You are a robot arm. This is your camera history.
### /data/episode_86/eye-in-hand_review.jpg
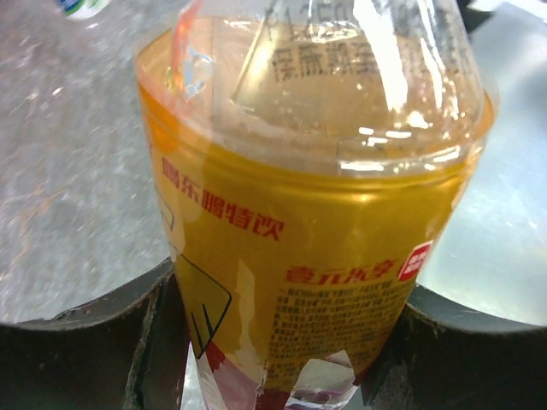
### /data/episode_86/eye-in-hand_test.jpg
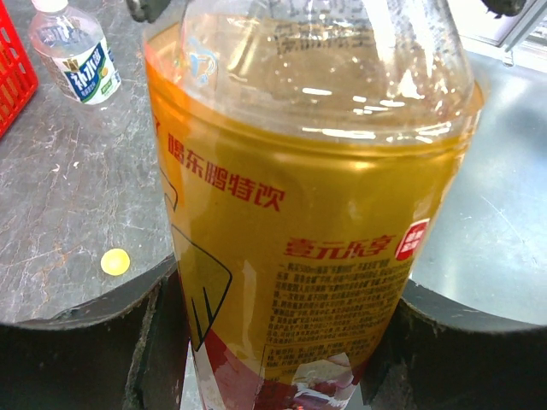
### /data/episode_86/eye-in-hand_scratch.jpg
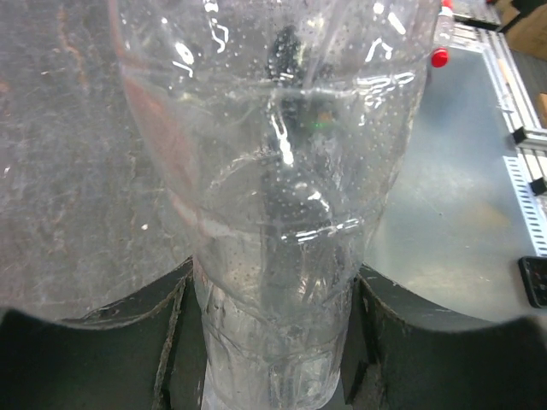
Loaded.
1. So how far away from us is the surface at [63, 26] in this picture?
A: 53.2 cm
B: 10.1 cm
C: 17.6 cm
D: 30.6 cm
A: 53.2 cm
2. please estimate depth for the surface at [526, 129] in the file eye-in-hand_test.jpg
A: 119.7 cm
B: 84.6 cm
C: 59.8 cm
C: 59.8 cm
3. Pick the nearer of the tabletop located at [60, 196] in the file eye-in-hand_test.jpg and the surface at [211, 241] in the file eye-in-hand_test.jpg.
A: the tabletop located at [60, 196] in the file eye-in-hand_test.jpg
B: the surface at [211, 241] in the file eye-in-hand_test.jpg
B: the surface at [211, 241] in the file eye-in-hand_test.jpg
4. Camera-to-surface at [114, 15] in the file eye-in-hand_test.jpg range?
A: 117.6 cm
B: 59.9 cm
B: 59.9 cm
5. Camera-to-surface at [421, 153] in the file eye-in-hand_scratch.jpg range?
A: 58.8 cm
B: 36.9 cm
A: 58.8 cm
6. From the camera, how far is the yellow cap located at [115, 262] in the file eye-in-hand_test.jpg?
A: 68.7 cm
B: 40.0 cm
B: 40.0 cm
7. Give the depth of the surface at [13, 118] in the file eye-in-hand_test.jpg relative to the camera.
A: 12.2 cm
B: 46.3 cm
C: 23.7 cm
B: 46.3 cm
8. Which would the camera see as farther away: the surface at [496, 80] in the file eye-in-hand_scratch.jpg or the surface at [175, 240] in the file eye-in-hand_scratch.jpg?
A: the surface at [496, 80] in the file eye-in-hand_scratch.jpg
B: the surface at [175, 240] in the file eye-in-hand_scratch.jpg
A: the surface at [496, 80] in the file eye-in-hand_scratch.jpg
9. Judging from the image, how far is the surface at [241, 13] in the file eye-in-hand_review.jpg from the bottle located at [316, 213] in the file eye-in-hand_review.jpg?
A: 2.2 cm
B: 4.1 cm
B: 4.1 cm
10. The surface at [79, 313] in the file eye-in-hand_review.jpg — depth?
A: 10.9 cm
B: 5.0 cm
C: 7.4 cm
C: 7.4 cm
